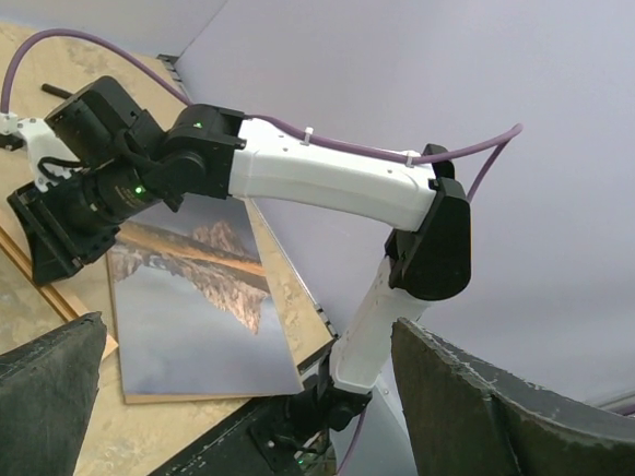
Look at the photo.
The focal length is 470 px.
viewer distance to the point at (196, 151): 39.7 cm.
camera-to-point at (369, 360) distance: 58.1 cm.
camera distance difference the point at (415, 102) vs the point at (307, 436): 17.3 cm.
closest to lens, the point at (331, 95) or the point at (614, 325): The point at (614, 325).
